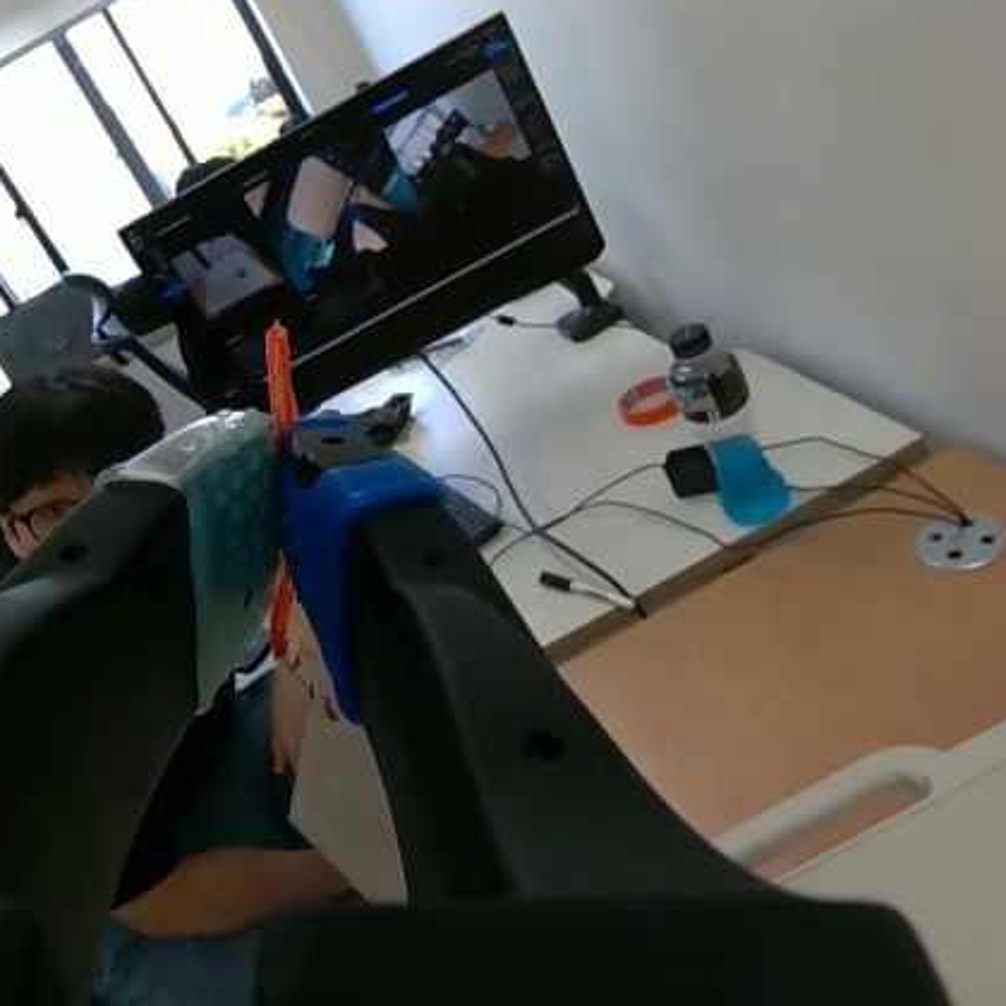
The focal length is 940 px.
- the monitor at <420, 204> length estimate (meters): 0.61
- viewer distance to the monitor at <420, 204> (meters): 1.35
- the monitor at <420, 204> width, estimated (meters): 0.36
